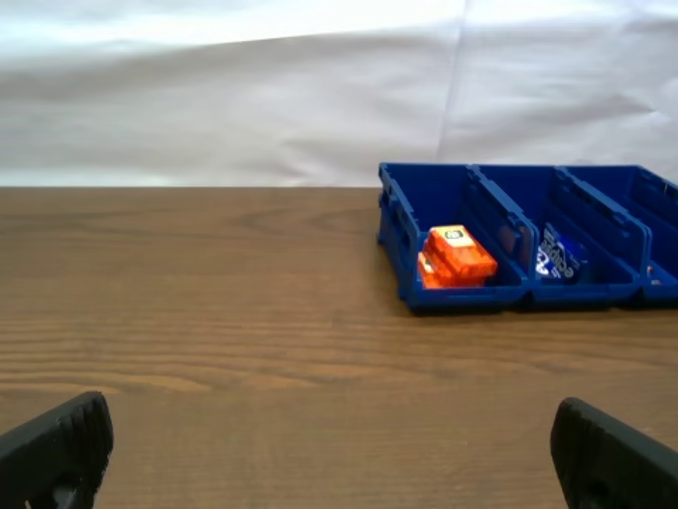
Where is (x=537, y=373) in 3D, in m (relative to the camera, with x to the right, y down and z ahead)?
(0.148, 0.089, 0.346)

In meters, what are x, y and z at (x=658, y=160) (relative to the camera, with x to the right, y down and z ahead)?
(0.446, -0.131, 0.651)

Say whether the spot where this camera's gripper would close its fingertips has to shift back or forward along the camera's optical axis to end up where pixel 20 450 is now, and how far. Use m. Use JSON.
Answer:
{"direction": "back", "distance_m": 0.024}

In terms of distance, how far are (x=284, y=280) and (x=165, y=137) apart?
265mm

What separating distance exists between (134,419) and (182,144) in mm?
372

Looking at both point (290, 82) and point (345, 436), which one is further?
point (290, 82)

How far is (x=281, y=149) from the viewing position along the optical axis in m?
0.576

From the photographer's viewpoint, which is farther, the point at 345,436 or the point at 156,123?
the point at 156,123

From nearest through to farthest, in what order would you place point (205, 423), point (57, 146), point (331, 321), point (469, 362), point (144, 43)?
point (205, 423) → point (469, 362) → point (331, 321) → point (144, 43) → point (57, 146)

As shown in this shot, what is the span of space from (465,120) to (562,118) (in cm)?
13.0

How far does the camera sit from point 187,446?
27.3 centimetres

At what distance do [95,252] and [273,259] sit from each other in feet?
0.588

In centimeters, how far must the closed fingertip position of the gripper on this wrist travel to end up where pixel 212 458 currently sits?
20.4

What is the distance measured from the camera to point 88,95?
0.520m

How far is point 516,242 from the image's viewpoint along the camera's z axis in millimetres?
388

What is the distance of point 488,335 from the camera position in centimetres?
37.9

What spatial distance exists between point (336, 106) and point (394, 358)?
0.333 m

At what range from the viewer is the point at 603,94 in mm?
586

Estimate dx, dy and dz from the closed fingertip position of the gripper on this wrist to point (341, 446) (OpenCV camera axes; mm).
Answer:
(4, 82, 186)

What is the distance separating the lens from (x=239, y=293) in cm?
40.7

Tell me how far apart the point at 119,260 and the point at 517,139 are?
502 mm

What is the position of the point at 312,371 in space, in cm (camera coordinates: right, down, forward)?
(-1.9, 8.5, 33.3)

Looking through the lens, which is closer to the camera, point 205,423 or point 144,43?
point 205,423

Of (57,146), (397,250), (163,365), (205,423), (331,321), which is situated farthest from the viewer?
(57,146)

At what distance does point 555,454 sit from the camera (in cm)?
9.2

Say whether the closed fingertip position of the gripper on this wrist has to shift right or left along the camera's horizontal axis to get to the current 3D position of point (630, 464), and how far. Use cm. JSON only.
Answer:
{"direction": "right", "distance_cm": 4.8}

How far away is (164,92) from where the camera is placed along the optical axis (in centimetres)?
52.9
